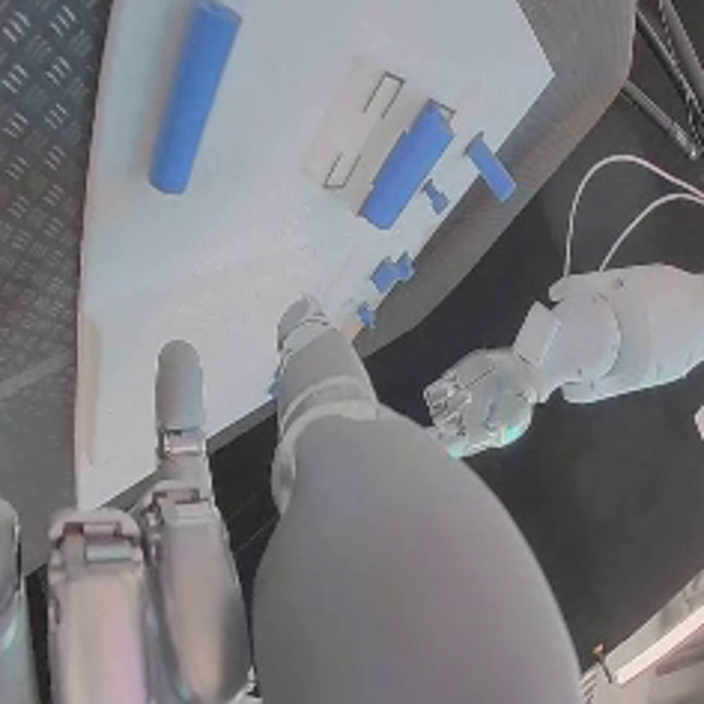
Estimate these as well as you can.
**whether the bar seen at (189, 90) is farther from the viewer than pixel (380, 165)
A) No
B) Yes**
A) No

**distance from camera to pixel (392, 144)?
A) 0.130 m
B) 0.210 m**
B) 0.210 m

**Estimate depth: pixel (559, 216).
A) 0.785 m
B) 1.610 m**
A) 0.785 m

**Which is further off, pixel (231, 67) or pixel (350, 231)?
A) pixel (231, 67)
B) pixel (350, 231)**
B) pixel (350, 231)

